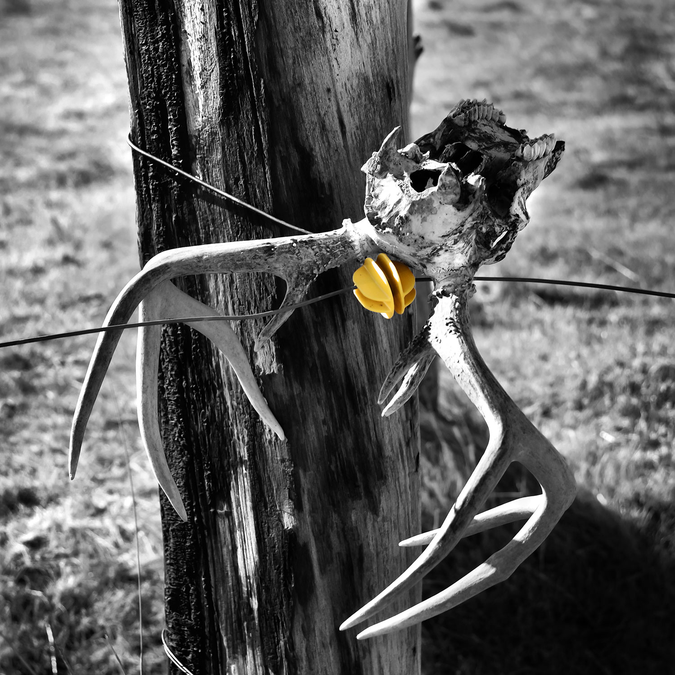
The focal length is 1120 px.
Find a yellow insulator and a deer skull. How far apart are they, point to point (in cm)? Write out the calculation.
Yellow insulator: pixel (384, 285), depth ≈ 103.3 cm
Deer skull: pixel (434, 238), depth ≈ 102.2 cm
Gap across the image ≈ 6.3 cm
Depth gap = 103.3 - 102.2 = 1.1 cm
Straight-line distance = √(gap across the image² + depth gap²) = √(6.3² + 1.1²) = 6.4 cm
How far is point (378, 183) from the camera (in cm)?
102.1
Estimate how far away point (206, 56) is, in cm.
109.1
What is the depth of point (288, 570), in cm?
120.1
